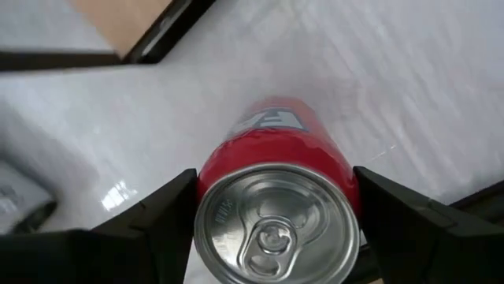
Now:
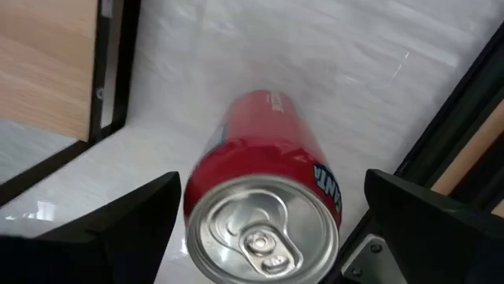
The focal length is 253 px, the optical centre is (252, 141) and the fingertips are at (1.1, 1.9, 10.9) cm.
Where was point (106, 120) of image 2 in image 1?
[147, 49]
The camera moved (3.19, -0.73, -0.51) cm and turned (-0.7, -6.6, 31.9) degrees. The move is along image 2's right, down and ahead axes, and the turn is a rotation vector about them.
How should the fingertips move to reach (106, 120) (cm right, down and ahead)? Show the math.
Same point in image 1: (147, 49)
Lens distortion: small
Without the rotation = (147, 49) rotated by (0.7, 6.6, -31.9) degrees = (147, 109)
Disparity in x = 147 - 106 = 41 px
Pixels from centre = 147 - 252 = -105 px
Depth = (focal length * move right - pixels from centre * move ahead) / disparity = (253 * 3.19 - (-105) * (-0.51)) / 41 = (807.07 - 53.55) / 41 = 753.52 / 41 = 18.4 cm
Right of the camera = (x - centre x) * depth / focal length = (106 - 252) * 18.4 / 253 = -10.6 cm
Down from the camera = (y - centre y) * depth / focal length = (120 - 141) * 18.4 / 253 = -1.5 cm
Offset = (right, down, depth) - fingertips = (-10.6, -1.5, 18.4) - (1.1, 1.9, 10.9) = (-11.7, -3.4, 7.5) cm
Would the fingertips close on that exact spot? no
